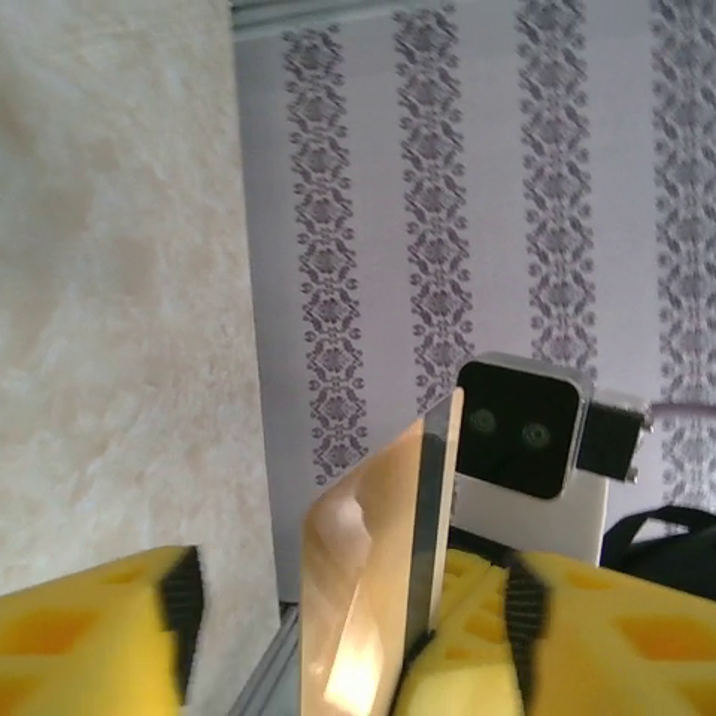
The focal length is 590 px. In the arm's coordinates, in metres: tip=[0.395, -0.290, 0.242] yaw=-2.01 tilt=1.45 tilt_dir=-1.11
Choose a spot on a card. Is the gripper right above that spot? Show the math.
Card: at (375, 583)
Going straight down, the gripper lands at: (354, 577)
Offset right in the image ≈ 0.007 m
Offset up in the image ≈ 0.000 m
Image right, in the arm's axes = (cos(yaw), sin(yaw)) = (cos(-2.01), sin(-2.01)) = (-0.425, -0.905)
Image up, in the arm's axes = (-sin(yaw), cos(yaw)) = (0.905, -0.425)
Move = offset right · image right + offset up · image up = 0.007 · (-0.425, -0.905) + 0.000 · (0.905, -0.425) = (-0.003, -0.006) m
Target = tip + move = (0.395, -0.290) + (-0.003, -0.006) = (0.392, -0.296) m
Distance to move = √((-0.003)² + (-0.006)²) = 0.007 m
Lined up (within 0.02 m)? 0.007 < 0.02, so yes
